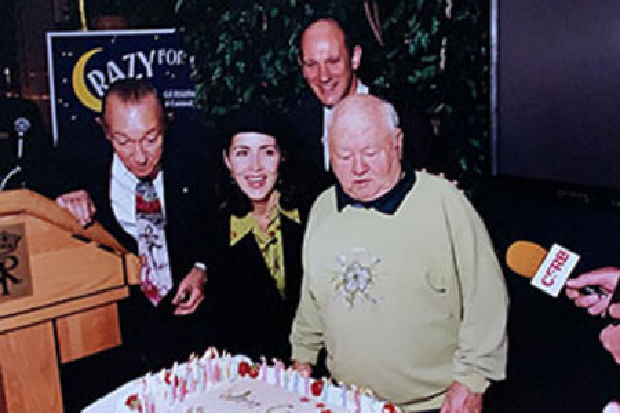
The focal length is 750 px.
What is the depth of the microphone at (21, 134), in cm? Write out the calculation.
Opposite edges: (18, 117), (22, 159)
Actual span across the view ≈ 12.3 cm
Apparent span = √((22 - 18)² + (159 - 117)²) = 42 px
Depth = focal length × actual span / apparent span = 750 × 12.3 / 42 = 219.6 cm
